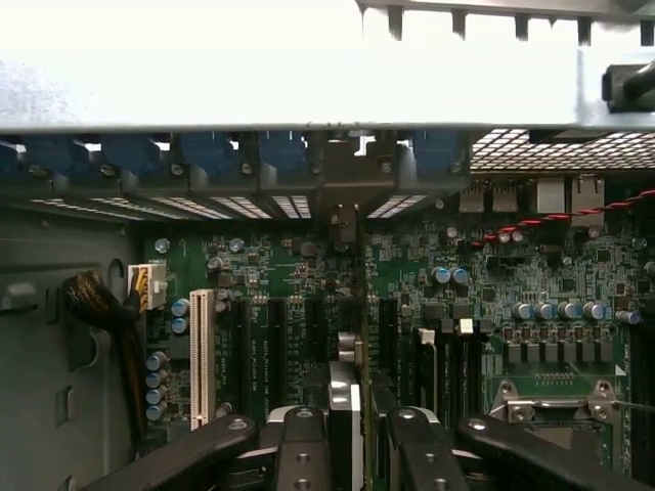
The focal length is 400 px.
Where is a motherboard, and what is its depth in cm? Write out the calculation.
Pixel: (508, 326)
Edges: (146, 331), (629, 342)
Span in pixels = √((629 - 146)² + (342 - 331)²) = 483 px
Physical span ≈ 27.4 cm
Distance from the camera = focal length × physical span / span in pixels = 400 × 27.4 / 483 = 22.7 cm
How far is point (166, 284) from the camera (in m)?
0.220
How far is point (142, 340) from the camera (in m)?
0.222
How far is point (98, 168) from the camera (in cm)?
11.6
